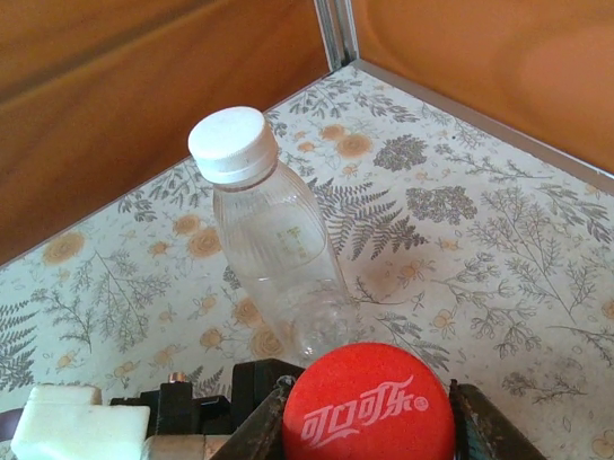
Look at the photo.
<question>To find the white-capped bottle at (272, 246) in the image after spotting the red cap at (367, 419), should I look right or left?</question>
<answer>Left</answer>
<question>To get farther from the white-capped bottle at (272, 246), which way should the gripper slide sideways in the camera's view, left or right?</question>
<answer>Right</answer>
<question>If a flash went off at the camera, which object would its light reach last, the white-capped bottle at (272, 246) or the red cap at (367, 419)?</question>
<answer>The white-capped bottle</answer>
